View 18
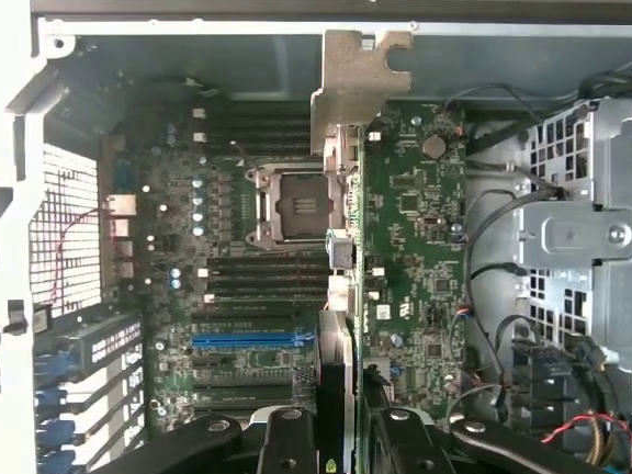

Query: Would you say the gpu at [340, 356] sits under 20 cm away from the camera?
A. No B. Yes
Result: B
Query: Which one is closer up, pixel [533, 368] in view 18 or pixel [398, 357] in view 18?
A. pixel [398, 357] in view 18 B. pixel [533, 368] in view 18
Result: B
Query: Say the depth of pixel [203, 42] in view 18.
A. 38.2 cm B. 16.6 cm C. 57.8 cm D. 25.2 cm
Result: D
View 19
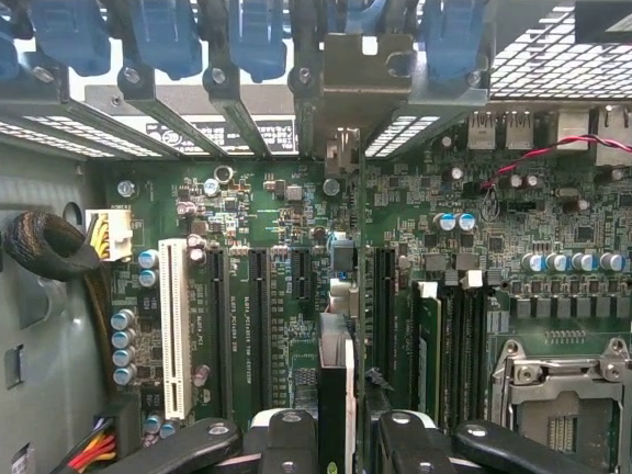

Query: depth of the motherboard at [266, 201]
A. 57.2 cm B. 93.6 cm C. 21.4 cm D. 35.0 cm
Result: C
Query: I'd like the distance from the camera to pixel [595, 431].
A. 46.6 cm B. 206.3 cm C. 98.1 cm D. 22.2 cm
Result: D
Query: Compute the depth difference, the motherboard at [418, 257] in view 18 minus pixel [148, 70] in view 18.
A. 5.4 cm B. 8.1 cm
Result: B
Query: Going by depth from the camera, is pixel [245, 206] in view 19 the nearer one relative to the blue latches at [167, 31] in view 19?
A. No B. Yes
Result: A
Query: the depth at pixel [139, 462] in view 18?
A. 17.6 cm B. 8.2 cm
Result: B
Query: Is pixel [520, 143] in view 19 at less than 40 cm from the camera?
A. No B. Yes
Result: B
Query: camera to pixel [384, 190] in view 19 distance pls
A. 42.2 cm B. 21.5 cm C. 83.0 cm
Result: B
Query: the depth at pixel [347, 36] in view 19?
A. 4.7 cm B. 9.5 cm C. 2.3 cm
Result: B
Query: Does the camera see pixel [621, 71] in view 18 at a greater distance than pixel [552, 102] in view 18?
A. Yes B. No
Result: B
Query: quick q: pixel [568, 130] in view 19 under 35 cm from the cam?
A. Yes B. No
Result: A
